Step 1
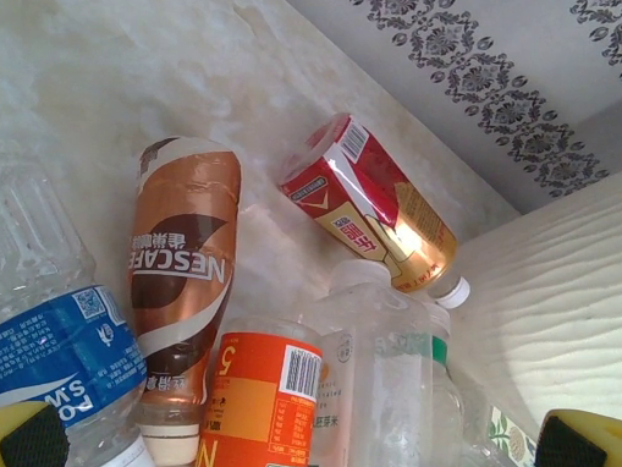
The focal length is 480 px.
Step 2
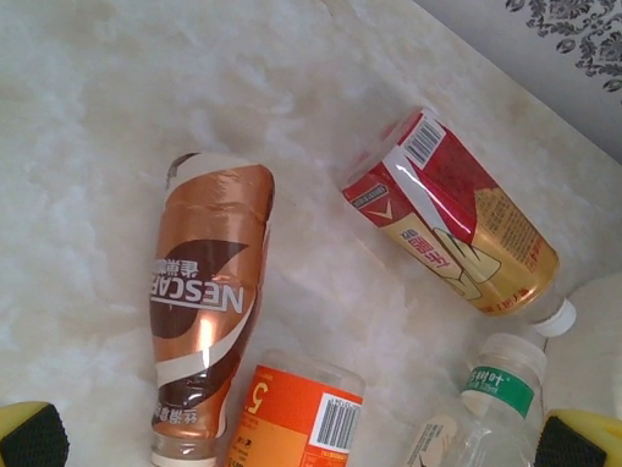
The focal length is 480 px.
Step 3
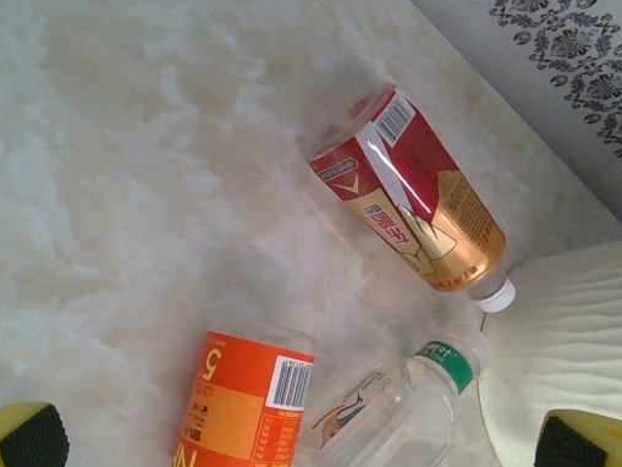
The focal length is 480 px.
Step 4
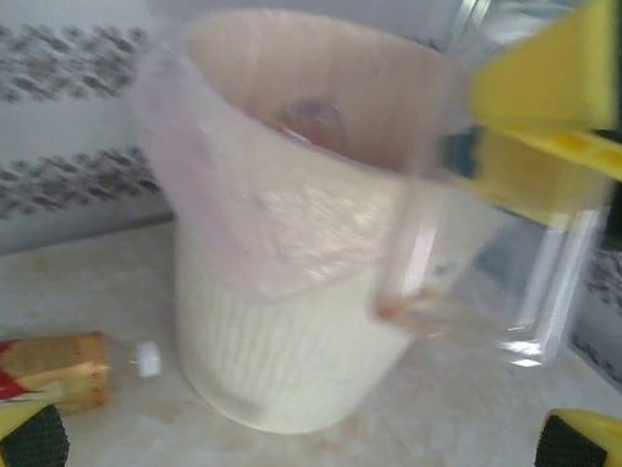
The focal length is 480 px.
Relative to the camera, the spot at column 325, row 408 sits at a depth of 41.5 centimeters.
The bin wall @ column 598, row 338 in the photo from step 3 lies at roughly 31.6 centimeters from the camera.
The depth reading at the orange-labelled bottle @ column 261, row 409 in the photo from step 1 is 23.0 centimeters.
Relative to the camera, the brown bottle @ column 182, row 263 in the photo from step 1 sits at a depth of 23.2 centimeters.
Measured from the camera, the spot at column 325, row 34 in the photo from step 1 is 48.6 centimeters away.
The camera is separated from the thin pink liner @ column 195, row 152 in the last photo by 24.9 centimeters.
